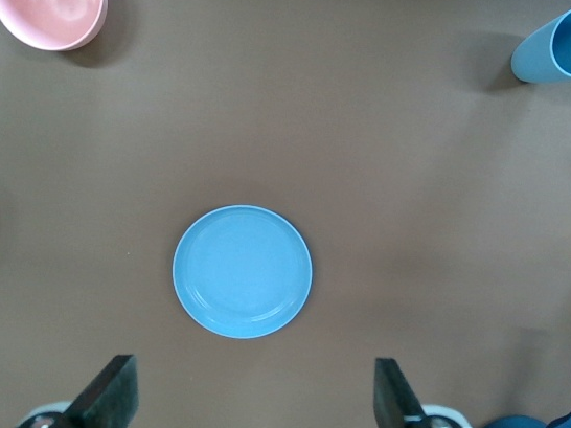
The blue plate at column 243, row 271 — depth? 59.8 cm.
Along the viewing direction, how far away is the surface at column 451, row 115? 56.7 cm.
Is the surface at column 24, row 35 set back farther from the camera than the surface at column 55, row 272? No.
How far from the surface at column 292, row 284 is the blue plate at column 243, row 271? 7.5 cm.
Looking at this photo, what's the depth of the surface at column 357, row 373? 63.0 cm.
Could you work out the distance between the surface at column 24, row 35 and the surface at column 451, row 115? 57.0 cm.
So how far away from us is the surface at column 224, row 407 in this picture? 63.9 cm.
